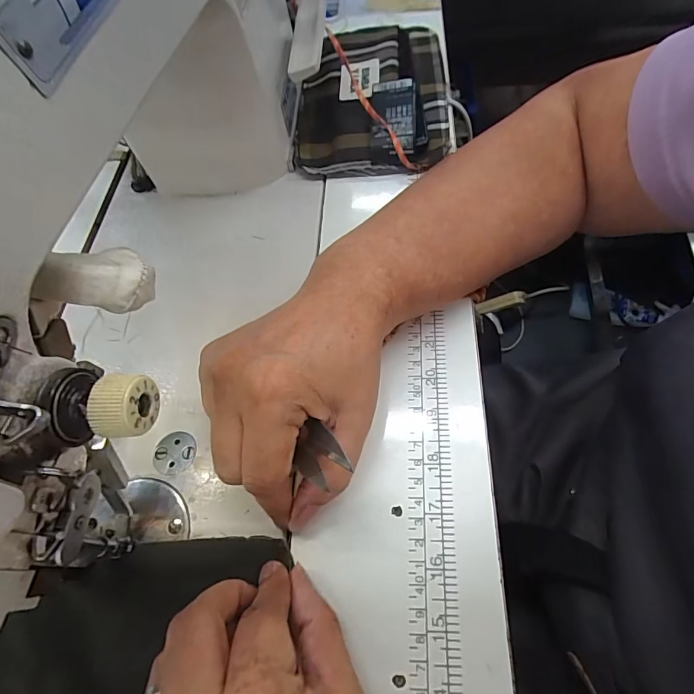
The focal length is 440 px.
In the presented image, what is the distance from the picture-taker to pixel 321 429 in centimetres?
20.3

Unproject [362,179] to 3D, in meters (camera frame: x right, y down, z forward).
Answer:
(0.014, -0.135, 0.345)

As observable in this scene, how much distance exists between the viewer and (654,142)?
22.6 cm

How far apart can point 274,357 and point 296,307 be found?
4.0cm

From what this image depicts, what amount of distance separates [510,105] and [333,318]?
1.181m

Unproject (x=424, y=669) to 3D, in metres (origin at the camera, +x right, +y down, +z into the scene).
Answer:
(0.036, 0.144, 0.200)

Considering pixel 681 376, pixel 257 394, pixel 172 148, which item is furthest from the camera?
pixel 172 148

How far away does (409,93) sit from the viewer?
1.159ft

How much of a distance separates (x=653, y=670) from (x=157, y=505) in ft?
0.961

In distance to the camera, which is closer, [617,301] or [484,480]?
[484,480]

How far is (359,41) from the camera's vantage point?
400 millimetres

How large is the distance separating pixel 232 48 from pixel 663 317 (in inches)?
44.77

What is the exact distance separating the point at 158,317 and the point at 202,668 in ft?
0.712

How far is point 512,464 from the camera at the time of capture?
0.399m

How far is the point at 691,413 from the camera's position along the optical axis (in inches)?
7.89

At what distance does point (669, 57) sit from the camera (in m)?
0.222

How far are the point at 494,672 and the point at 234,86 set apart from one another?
0.350 m

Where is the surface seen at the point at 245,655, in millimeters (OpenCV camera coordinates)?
(-34, 107, 159)

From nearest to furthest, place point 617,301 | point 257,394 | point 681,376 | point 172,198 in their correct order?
point 257,394 → point 681,376 → point 172,198 → point 617,301

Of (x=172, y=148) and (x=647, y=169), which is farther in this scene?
(x=172, y=148)

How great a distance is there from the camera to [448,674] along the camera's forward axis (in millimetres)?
197

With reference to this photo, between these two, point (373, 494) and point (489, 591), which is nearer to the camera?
point (489, 591)

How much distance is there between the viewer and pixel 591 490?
0.318 m
